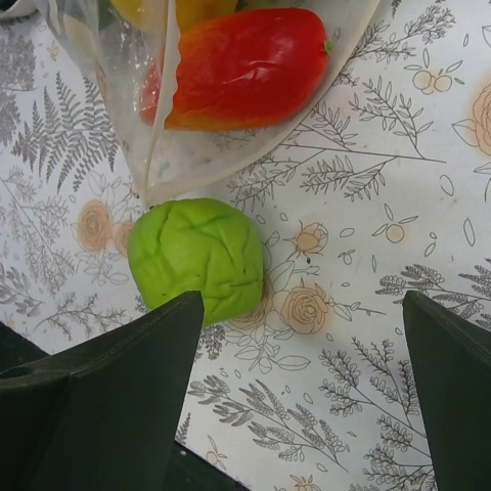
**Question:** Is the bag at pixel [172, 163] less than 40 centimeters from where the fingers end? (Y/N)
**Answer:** Y

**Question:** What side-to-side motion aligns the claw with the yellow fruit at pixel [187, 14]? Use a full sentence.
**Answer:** Lining my fingers up with the yellow fruit at pixel [187, 14] takes a sideways move of 6.1 centimeters left.

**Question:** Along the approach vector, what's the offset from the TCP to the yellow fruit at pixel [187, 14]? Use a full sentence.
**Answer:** Along the tool axis, the yellow fruit at pixel [187, 14] sits beyond the tool tip by 14.7 centimeters.

